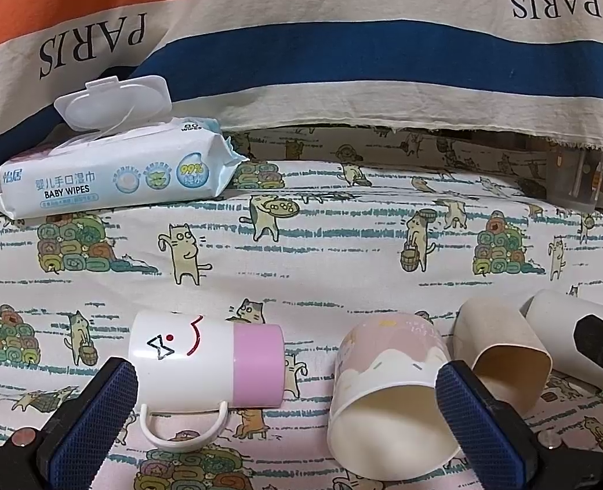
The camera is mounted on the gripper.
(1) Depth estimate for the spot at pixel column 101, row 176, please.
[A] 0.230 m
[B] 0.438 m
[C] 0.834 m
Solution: [A] 0.230 m
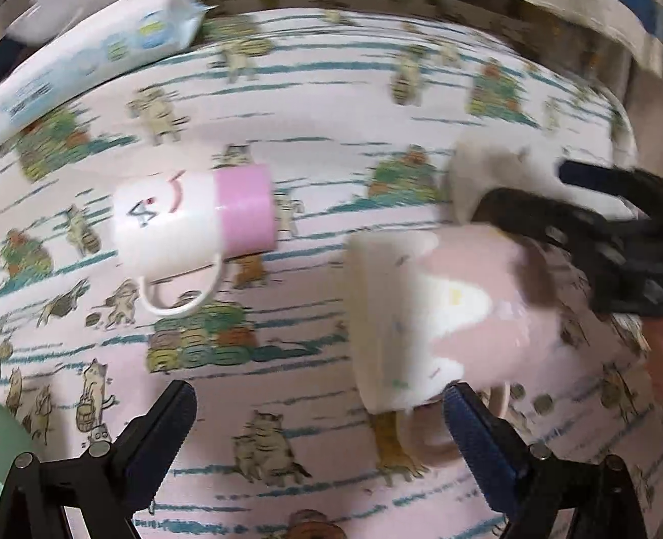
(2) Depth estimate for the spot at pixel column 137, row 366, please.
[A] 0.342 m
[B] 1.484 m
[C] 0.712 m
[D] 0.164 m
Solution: [D] 0.164 m
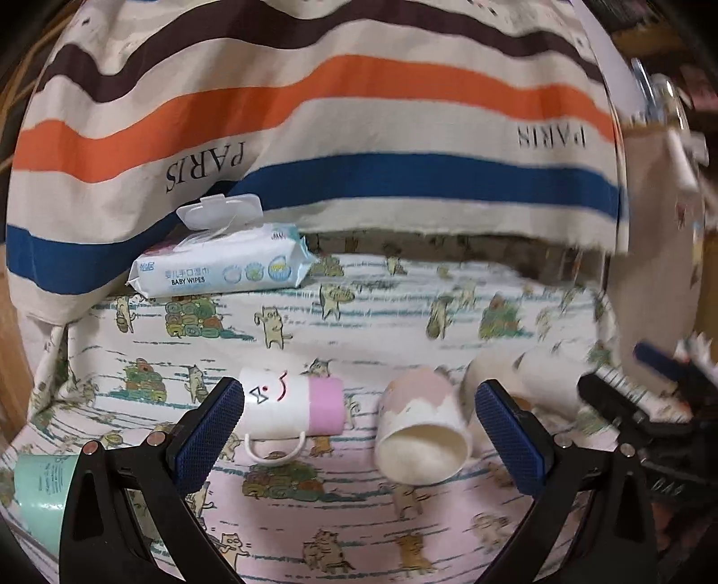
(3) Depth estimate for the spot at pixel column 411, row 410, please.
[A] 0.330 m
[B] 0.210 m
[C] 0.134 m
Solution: [B] 0.210 m
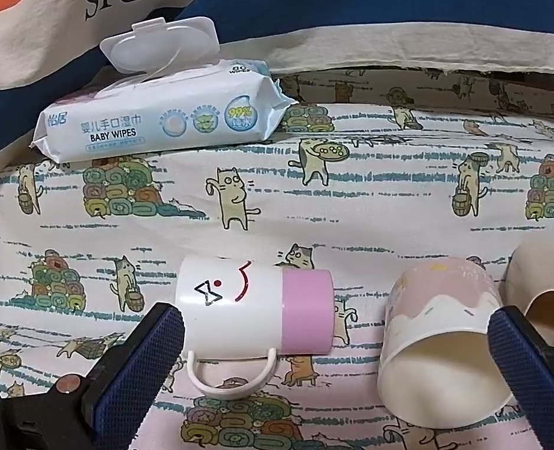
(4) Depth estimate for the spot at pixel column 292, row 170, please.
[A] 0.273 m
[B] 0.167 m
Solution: [A] 0.273 m
